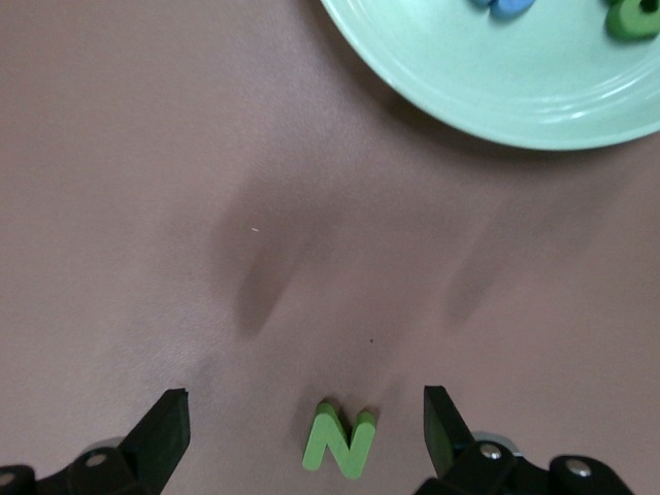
Quick one: lateral offset from the jaws to the light green plate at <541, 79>?
Probably 9.3cm right.

L/R offset to the green letter at <328, 433> from the tips?
That's 0.9cm right.

how far till the fingertips are even with the green letter at <328, 433>
Close to 1.6cm.

I need the approach-axis distance from the fingertips to the light green plate.
0.5cm from the fingertips.

